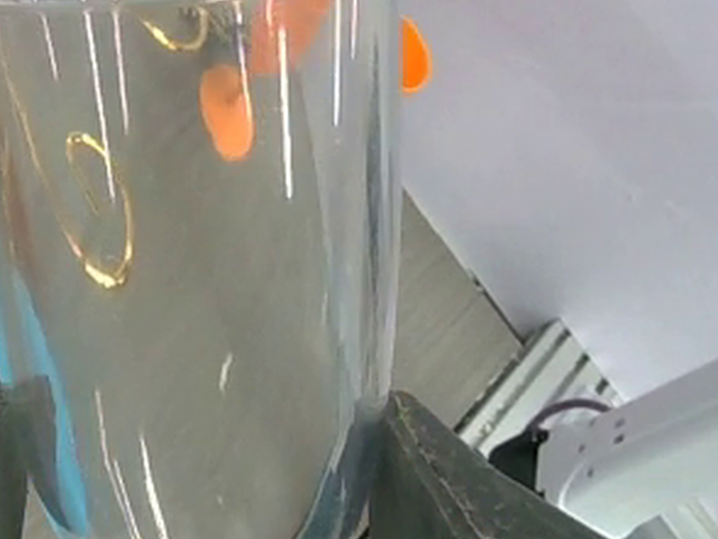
The camera is separated from pixel (218,432) by 0.11 metres.
From the look of it, pixel (716,125) is 0.80 metres from the camera.
In the comparison between pixel (467,398) and pixel (472,249), the closer to the camera is pixel (467,398).
From the lens, pixel (489,293) is about 0.97 metres away.
